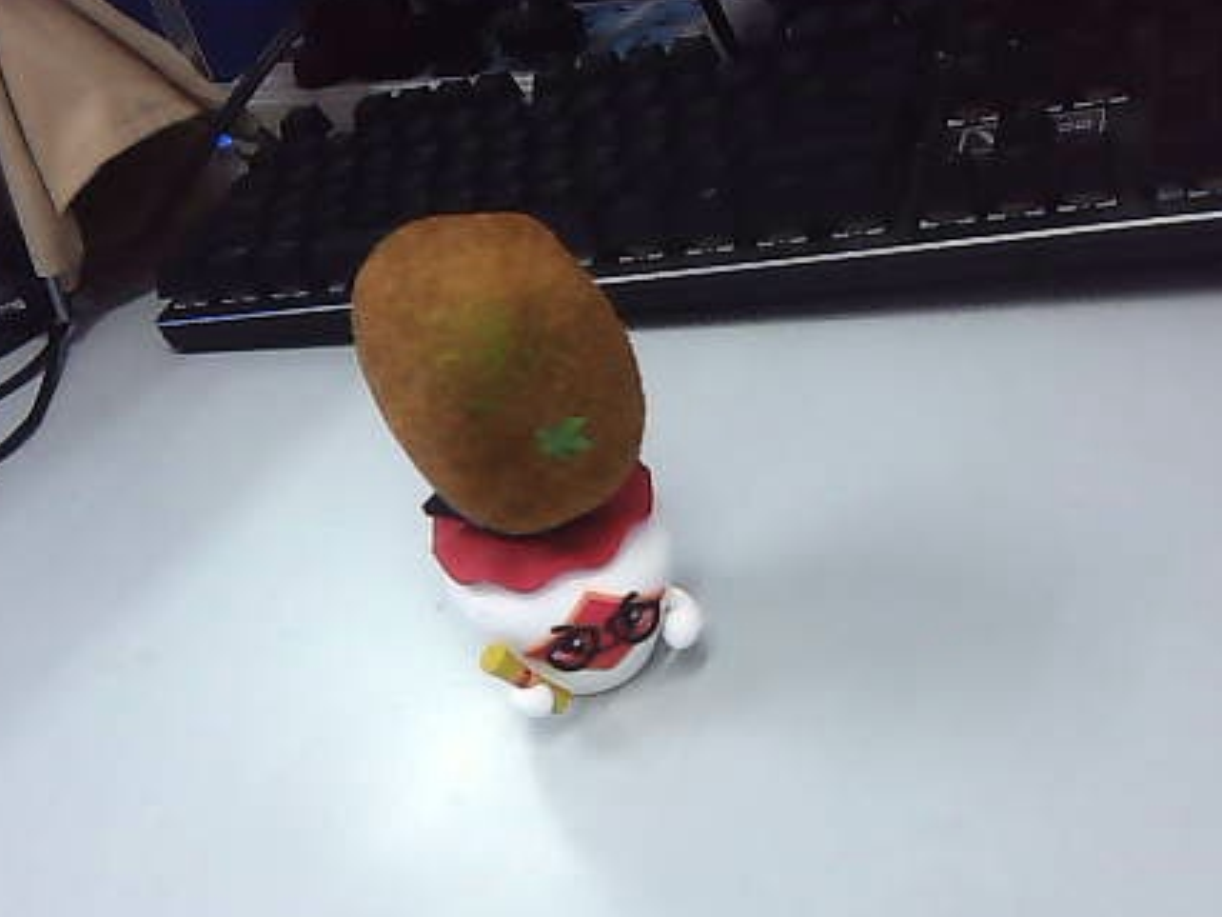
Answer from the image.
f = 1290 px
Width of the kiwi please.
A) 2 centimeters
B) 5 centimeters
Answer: B
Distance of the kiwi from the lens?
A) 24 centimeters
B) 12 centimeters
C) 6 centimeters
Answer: A
